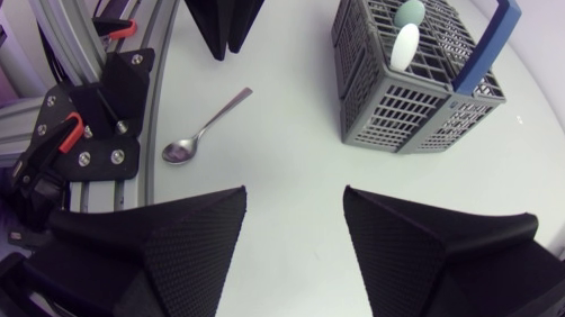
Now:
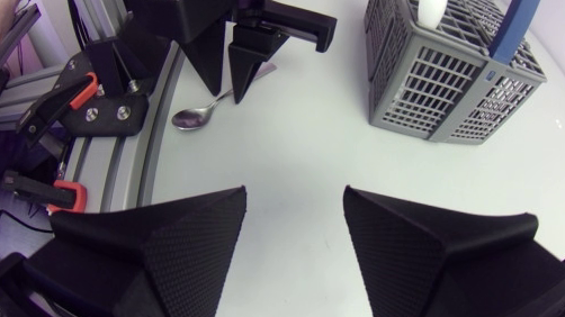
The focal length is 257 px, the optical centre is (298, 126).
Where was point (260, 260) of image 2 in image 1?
[261, 274]
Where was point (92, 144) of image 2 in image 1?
[91, 188]
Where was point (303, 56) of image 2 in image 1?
[276, 75]
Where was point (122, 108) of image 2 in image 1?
[115, 152]
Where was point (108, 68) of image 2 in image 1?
[93, 111]
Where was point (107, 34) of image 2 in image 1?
[90, 79]
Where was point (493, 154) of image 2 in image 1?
[455, 159]
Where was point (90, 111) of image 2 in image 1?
[82, 156]
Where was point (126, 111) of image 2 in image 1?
[120, 155]
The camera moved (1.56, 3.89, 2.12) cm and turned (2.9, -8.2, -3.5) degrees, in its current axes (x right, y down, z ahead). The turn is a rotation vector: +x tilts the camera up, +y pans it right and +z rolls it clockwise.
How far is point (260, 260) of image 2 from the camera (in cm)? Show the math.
Match in image 1: (261, 274)
Lens distortion: too large to triangulate
Depth by eye: about 17.2 cm
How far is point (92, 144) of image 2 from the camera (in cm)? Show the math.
Match in image 1: (91, 188)
Lens distortion: too large to triangulate
Depth by eye: about 16.9 cm
